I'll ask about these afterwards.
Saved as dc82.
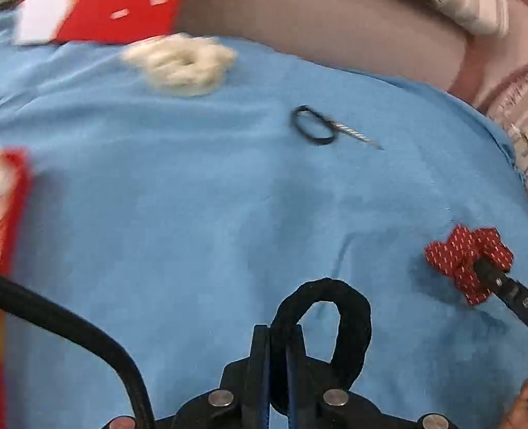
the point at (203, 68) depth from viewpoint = 0.323 meters
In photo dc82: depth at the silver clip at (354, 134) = 0.371 meters
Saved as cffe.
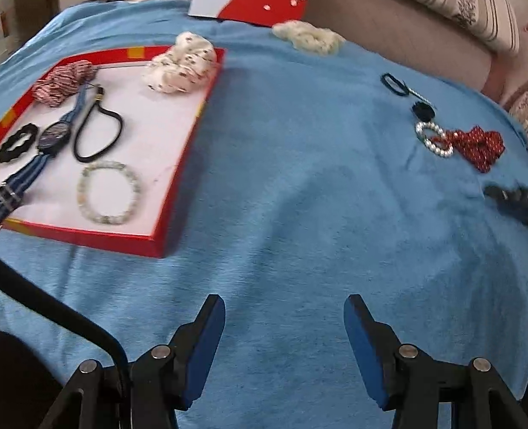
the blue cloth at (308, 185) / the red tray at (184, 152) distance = 0.104 meters
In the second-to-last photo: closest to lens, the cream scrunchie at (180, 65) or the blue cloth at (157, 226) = the blue cloth
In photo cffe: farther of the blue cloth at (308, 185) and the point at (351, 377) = the blue cloth at (308, 185)
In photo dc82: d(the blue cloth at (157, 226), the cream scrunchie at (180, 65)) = 0.195 meters
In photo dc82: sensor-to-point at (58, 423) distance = 0.128 meters
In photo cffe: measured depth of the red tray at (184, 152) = 0.189 meters
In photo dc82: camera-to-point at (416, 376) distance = 0.215 meters
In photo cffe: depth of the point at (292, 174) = 0.219 meters
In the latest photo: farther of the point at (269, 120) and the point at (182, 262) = the point at (269, 120)
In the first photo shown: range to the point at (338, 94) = 0.427 meters
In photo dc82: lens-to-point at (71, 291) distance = 0.178 meters
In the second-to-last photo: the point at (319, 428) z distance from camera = 0.065 meters
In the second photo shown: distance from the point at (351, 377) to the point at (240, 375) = 0.073 meters
